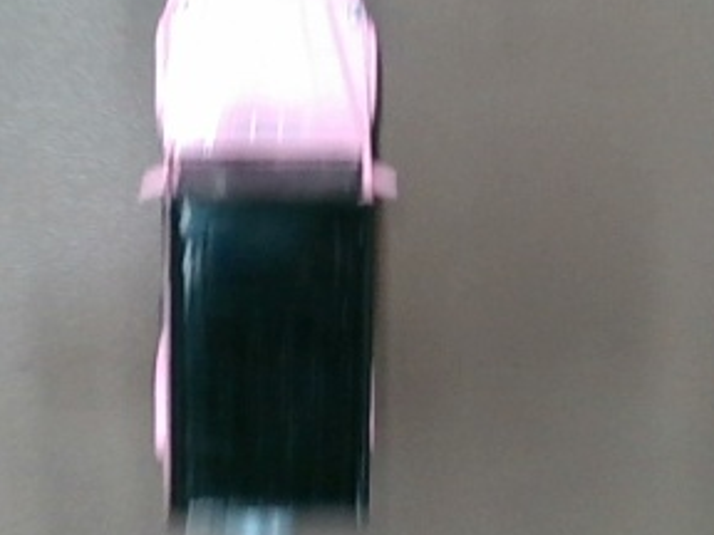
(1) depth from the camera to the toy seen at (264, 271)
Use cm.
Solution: 19.1 cm
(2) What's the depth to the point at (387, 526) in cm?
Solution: 26.4 cm
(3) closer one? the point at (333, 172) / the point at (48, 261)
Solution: the point at (333, 172)
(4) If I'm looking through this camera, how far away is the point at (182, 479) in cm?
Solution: 19.5 cm
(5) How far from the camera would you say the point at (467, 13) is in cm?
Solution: 24.7 cm
